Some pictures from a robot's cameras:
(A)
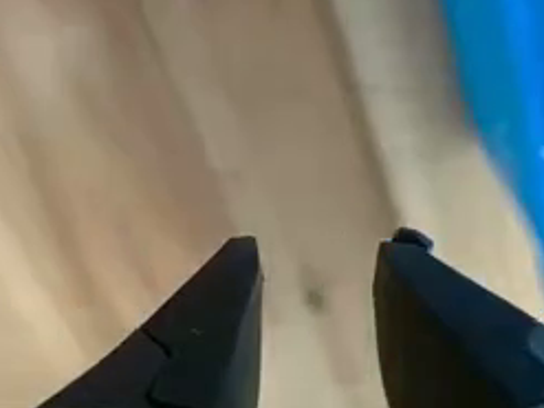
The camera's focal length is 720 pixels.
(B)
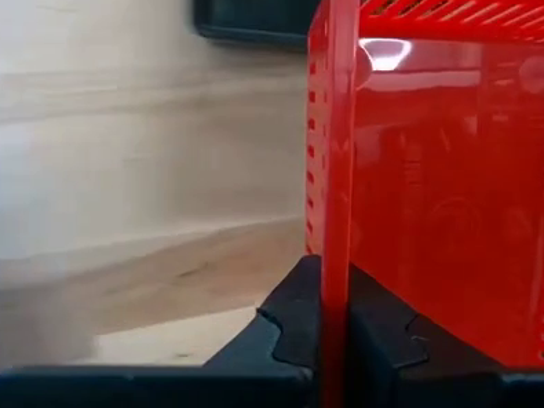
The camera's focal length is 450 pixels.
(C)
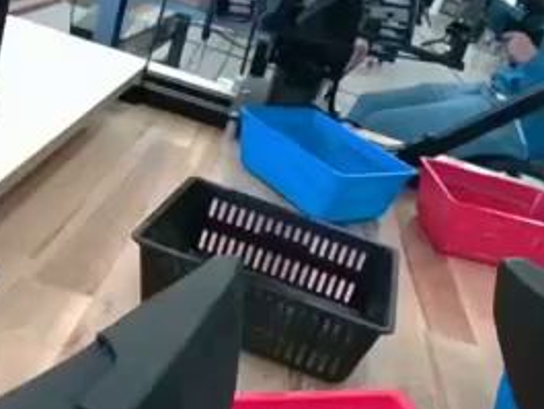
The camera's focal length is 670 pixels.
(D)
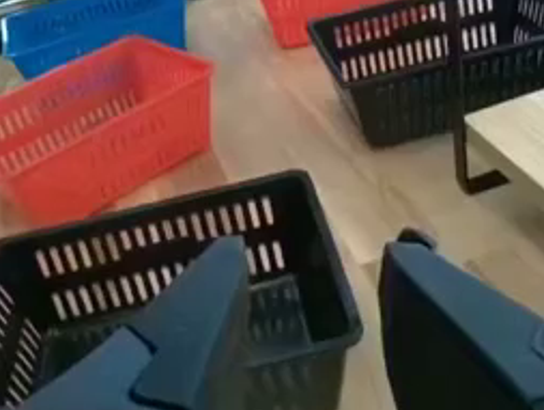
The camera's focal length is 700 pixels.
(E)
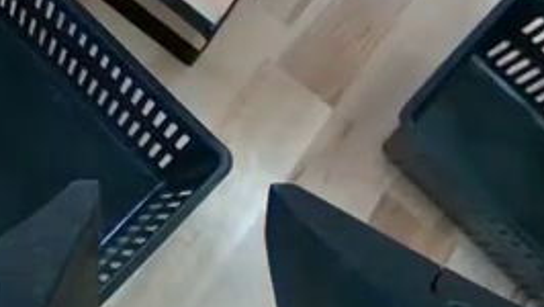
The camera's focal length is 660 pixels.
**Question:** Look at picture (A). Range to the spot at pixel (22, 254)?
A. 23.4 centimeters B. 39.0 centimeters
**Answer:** A.

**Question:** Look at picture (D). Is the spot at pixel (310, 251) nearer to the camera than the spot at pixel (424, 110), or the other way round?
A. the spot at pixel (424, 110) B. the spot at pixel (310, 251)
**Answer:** B.

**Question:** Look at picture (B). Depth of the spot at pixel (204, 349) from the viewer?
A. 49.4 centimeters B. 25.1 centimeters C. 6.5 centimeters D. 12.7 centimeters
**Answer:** B.

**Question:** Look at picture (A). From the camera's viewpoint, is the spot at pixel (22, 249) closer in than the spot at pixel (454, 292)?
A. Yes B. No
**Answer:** B.

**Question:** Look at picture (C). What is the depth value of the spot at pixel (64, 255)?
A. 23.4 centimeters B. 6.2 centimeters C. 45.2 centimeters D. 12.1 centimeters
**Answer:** C.

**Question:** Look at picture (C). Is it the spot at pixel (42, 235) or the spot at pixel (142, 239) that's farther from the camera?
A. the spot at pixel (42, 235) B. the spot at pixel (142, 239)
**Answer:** A.

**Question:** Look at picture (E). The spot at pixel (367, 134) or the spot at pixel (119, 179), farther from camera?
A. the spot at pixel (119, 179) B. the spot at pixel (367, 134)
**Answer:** B.

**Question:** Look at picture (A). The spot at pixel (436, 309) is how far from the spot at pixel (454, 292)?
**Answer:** 0.6 centimeters

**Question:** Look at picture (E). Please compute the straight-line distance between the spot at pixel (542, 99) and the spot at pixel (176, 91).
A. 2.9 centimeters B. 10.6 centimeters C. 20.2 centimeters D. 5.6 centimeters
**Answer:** C.

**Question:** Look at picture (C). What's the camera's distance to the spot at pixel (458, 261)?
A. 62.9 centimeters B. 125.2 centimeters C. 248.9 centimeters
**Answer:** A.

